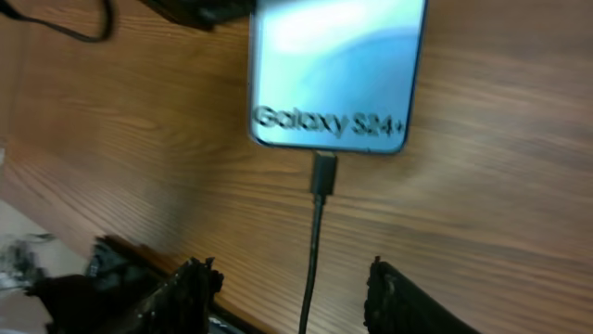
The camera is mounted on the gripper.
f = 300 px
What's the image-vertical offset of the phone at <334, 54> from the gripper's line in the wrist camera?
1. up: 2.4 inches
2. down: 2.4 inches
1. up: 2.4 inches

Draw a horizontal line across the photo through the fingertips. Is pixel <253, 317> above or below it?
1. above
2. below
2. below

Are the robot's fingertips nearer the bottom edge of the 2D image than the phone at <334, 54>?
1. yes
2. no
1. yes

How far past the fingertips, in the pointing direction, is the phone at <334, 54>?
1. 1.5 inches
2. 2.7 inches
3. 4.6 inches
2. 2.7 inches

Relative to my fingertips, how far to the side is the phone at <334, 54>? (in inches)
Right: 0.7 inches

